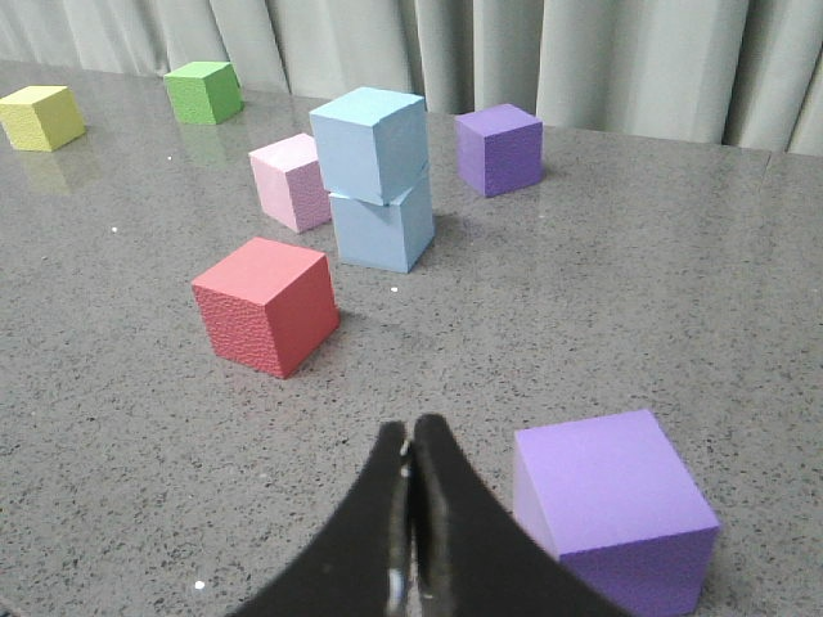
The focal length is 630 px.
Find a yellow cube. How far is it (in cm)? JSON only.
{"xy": [41, 116], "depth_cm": 75.5}
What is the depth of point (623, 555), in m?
0.23
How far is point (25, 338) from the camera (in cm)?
46.7
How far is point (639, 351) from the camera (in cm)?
39.9
